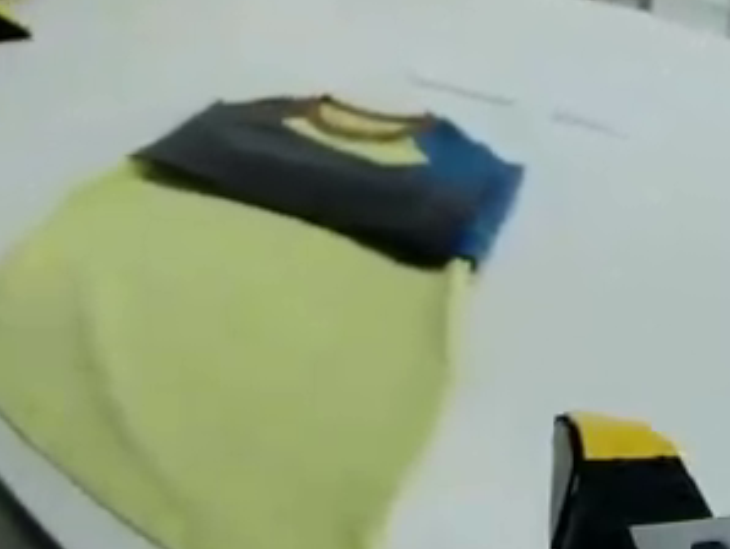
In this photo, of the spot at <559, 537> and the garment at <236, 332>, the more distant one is the garment at <236, 332>.
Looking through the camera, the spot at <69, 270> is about 352 millimetres away.
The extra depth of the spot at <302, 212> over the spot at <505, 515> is 166 millimetres.
